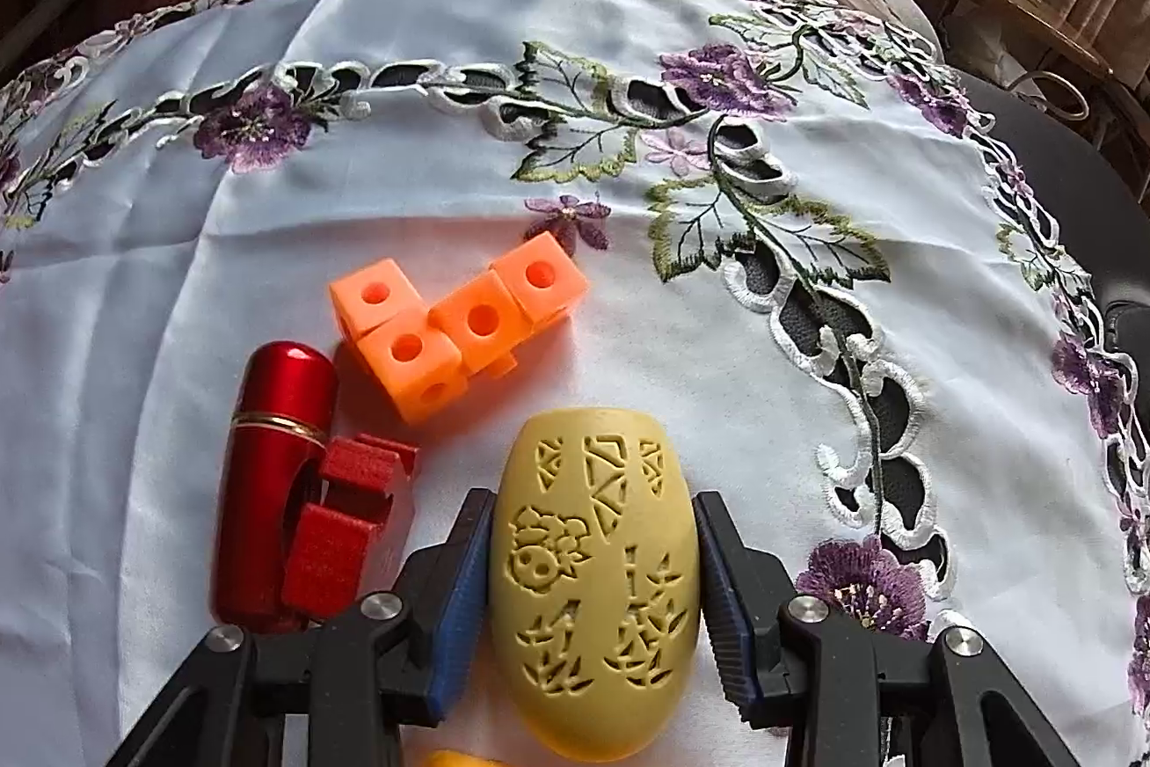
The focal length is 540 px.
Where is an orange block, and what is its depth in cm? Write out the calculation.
Location: (412, 360)
Opposite edges: (388, 320), (444, 404)
Span in the image = sqrt((444 - 388)^2 + (404 - 320)^2) = 101 px
Physical span: about 2.5 cm
Depth = focal length * physical span / span in the image = 540 * 2.5 / 101 = 13.4 cm
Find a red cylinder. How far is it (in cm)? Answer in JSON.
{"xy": [280, 423], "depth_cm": 10.9}
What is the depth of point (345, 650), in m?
0.06
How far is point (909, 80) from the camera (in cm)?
26.1
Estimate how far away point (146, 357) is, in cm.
12.8
